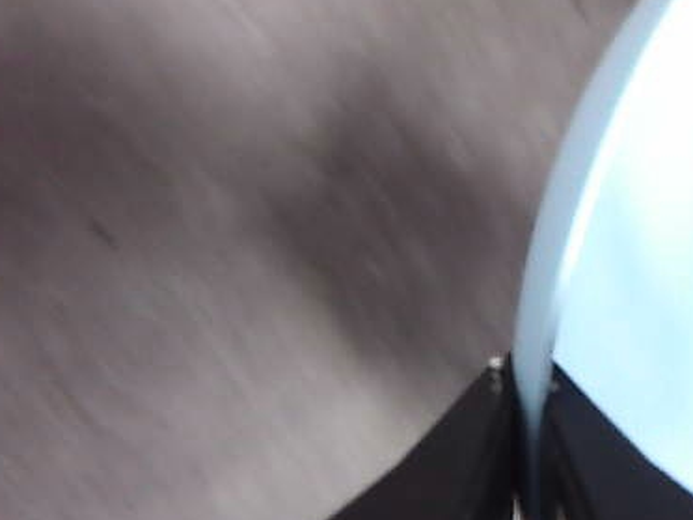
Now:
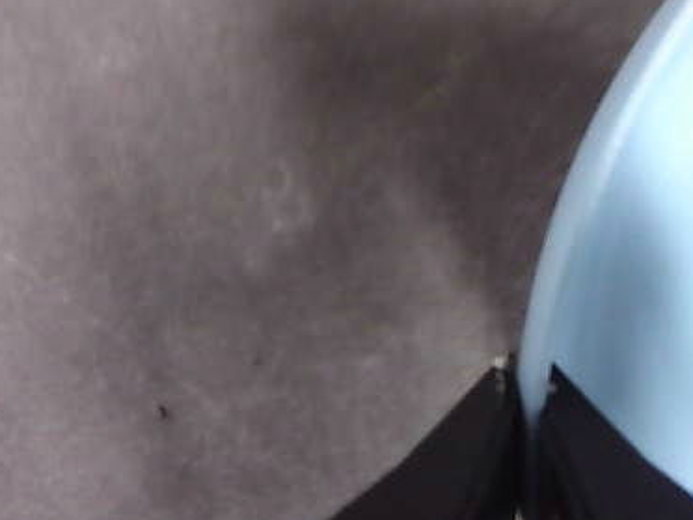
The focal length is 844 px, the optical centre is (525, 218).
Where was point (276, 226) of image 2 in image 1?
out of view
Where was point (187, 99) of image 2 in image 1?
out of view
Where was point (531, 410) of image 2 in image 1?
on the gripper
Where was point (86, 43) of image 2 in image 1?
out of view
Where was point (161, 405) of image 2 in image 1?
out of view
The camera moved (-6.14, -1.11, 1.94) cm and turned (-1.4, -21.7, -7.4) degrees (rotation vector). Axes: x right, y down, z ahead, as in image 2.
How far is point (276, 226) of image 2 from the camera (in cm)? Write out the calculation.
In image 1: out of view, so can't triangulate
Depth ≈ 25.1 cm
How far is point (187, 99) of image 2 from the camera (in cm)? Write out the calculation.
In image 1: out of view, so can't triangulate
Depth ≈ 25.7 cm
